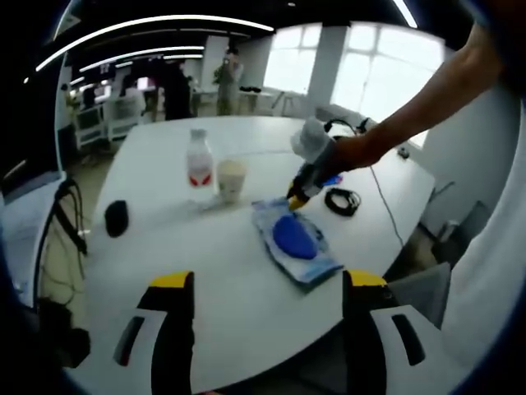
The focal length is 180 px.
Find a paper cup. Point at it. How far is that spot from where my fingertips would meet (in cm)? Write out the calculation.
Where the fingertips would meet: pixel (265, 264), depth ≈ 12.4 cm
Paper cup: pixel (230, 179), depth ≈ 35.7 cm
Ahead = object depth - fingertip depth = 35.7 - 12.4 = 23.3 cm
Right of the fingertips ≈ -7.7 cm
Down from the fingertips ≈ -8.7 cm
Straight-line distance = sqrt(ahead^2 + right^2 + down^2) = sqrt(23.3^2 + (-7.7)^2 + (-8.7)^2) = 26.0 cm
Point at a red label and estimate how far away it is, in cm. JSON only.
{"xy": [197, 160], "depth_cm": 29.7}
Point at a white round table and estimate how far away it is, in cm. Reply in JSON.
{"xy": [205, 271], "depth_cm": 25.7}
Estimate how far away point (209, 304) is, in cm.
21.6
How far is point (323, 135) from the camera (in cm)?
28.0
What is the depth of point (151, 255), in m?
0.25
